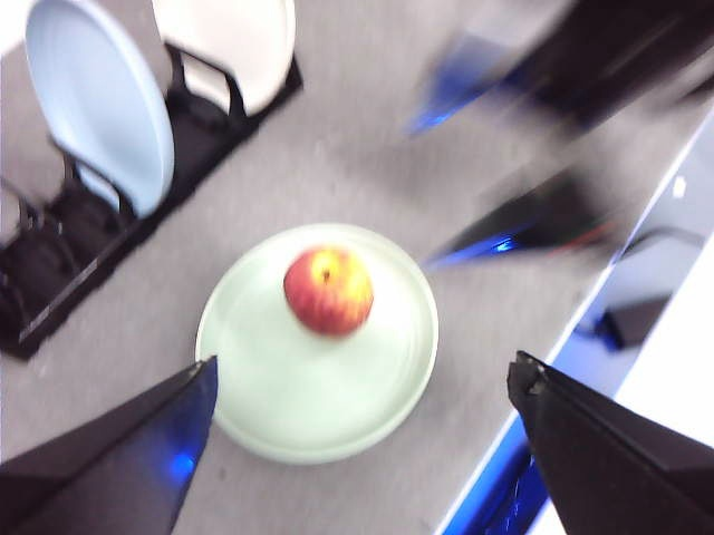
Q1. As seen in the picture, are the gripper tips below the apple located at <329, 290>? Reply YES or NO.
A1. YES.

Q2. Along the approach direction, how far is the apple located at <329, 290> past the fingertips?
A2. Looks like 23.4 cm.

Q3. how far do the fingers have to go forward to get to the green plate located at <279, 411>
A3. 22.9 cm or so.

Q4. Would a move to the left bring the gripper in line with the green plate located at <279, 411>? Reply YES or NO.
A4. YES

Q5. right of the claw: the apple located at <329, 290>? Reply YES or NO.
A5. NO

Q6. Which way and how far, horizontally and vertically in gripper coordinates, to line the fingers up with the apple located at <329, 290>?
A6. It's 2.7 cm left and 7.7 cm down in the gripper's frame.

